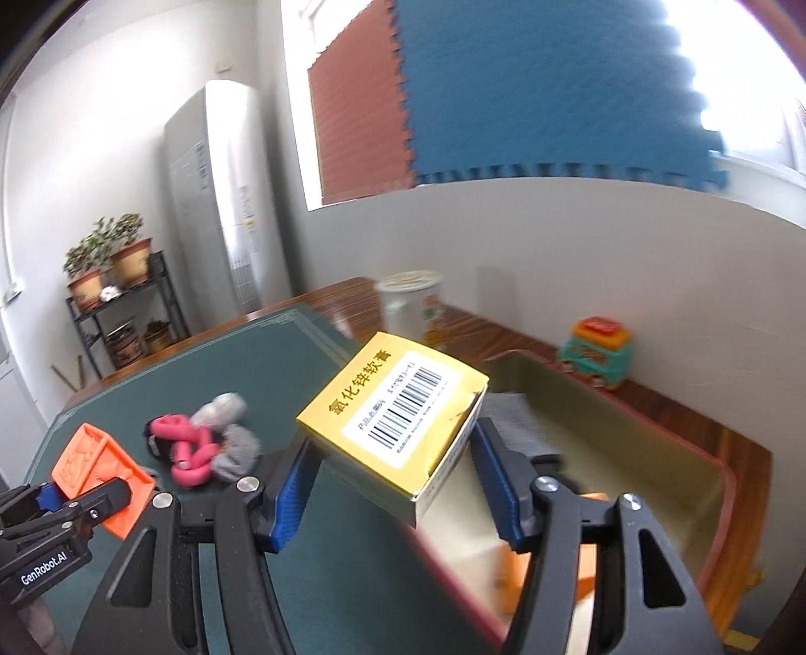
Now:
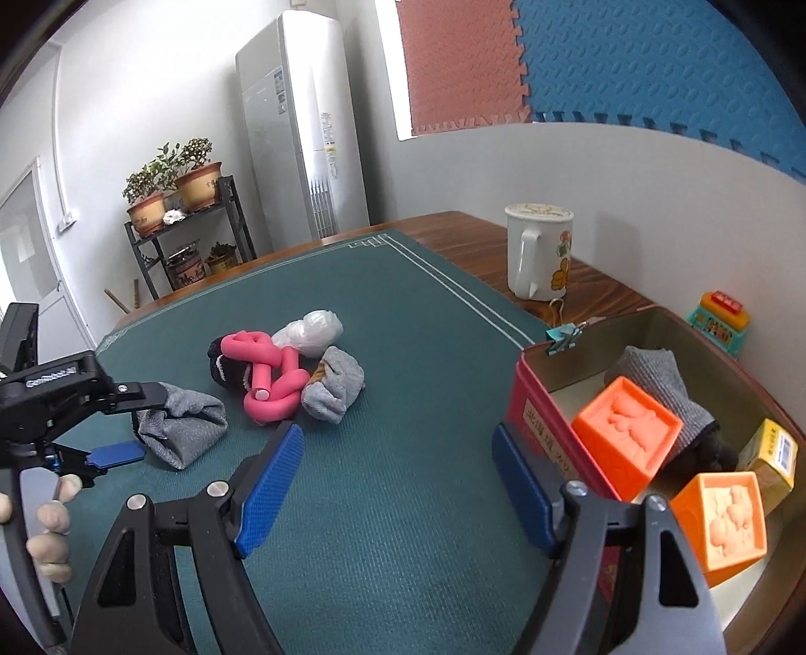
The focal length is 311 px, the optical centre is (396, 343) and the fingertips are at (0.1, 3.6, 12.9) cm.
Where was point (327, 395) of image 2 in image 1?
[228, 463]
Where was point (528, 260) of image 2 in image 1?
[398, 327]
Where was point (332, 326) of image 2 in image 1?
[234, 407]
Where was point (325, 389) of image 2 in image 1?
[227, 459]
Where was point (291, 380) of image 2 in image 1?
[205, 453]
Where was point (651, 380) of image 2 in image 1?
[491, 424]
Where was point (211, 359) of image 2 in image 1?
[146, 438]
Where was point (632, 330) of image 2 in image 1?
[497, 375]
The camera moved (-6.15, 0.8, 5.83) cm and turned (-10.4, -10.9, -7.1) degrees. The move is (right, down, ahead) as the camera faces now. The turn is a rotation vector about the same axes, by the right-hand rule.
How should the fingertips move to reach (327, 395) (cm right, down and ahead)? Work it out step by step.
Same point in image 1: (228, 463)
Lens distortion: too large to triangulate
Estimated depth ≈ 20.5 cm
Right of the camera ≈ -4.7 cm
Down from the camera ≈ 3.5 cm
From the fingertips = (right, down, depth) - fingertips = (-4.7, 3.5, 20.5) - (0.1, 3.6, 12.9) = (-4.8, -0.1, 7.6) cm
Between the fingers? no
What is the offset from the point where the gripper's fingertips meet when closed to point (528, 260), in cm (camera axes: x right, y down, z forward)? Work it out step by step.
Same point in image 1: (398, 327)
Lens distortion: too large to triangulate
Estimated depth ≈ 30.2 cm
Right of the camera ≈ 14.1 cm
Down from the camera ≈ -8.9 cm
From the fingertips = (right, down, depth) - fingertips = (14.1, -8.9, 30.2) - (0.1, 3.6, 12.9) = (14.0, -12.5, 17.3) cm
Between the fingers? no
